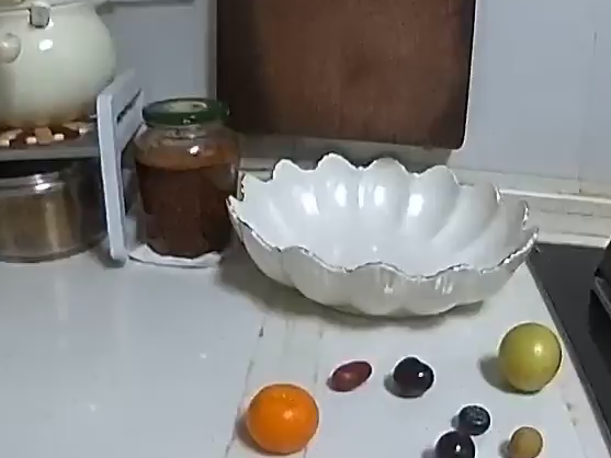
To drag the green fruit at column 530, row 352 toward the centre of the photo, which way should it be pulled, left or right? left
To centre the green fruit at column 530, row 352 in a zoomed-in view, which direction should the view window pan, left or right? right
